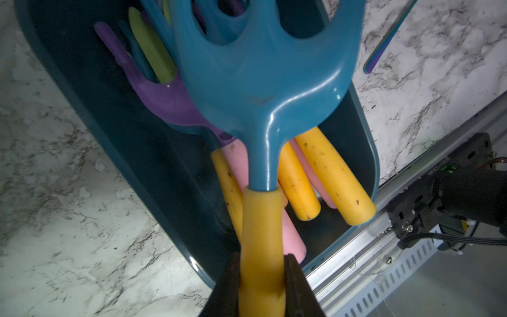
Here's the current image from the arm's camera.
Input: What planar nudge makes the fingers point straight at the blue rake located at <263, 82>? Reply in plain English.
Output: The lateral and vertical move bringing the gripper in line with the blue rake located at <263, 82> is 0.2 centimeters right and 8.3 centimeters up.
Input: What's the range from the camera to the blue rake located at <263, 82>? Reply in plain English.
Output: Relative to the camera, the blue rake located at <263, 82> sits at a depth of 6.4 centimeters.
